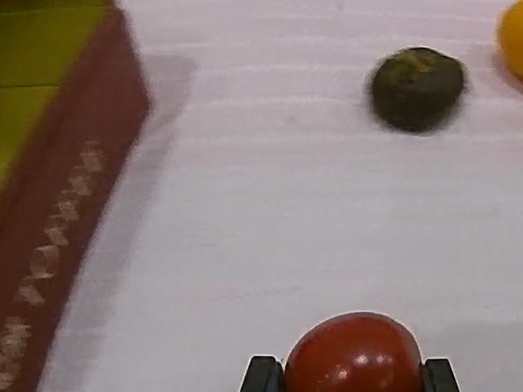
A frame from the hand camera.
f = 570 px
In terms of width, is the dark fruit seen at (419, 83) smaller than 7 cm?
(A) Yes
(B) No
A
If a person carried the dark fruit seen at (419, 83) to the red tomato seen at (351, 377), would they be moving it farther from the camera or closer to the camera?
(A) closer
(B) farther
A
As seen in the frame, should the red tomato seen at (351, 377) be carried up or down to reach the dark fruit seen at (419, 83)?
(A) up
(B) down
A
